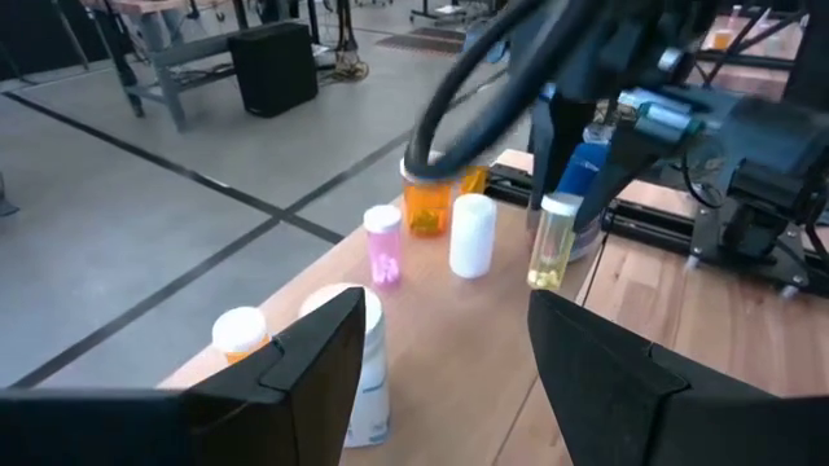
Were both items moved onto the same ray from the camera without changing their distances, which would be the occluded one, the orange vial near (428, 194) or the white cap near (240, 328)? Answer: the orange vial
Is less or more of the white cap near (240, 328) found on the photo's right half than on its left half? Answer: less
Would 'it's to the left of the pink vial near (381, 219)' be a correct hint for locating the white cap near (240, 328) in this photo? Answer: yes
